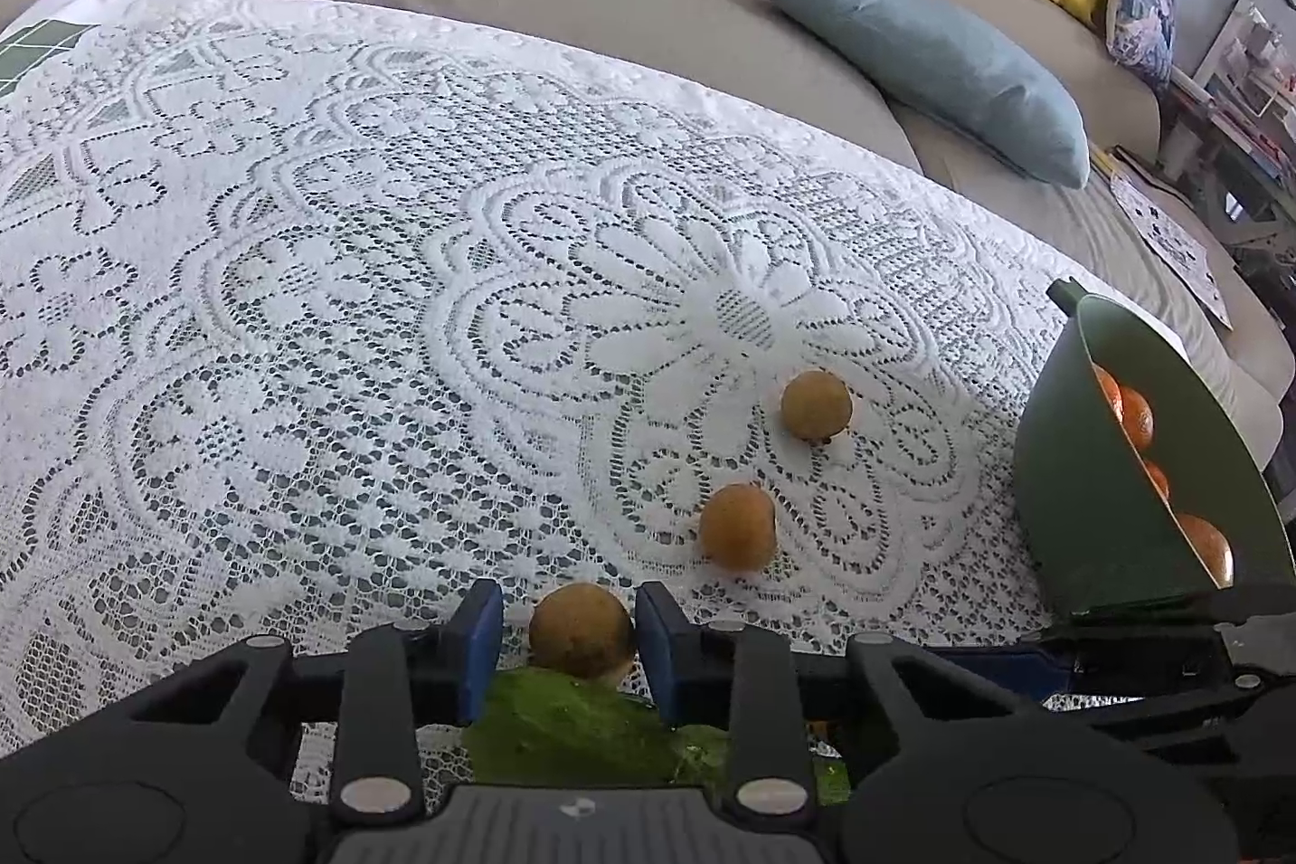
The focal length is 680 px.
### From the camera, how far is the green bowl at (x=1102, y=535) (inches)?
7.4 inches

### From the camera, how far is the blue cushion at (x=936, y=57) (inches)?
22.7 inches

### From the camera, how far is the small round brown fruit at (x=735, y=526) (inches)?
7.4 inches

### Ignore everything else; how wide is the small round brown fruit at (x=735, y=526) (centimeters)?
2.2 centimeters

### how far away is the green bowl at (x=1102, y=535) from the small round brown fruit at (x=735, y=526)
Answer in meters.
0.145 meters

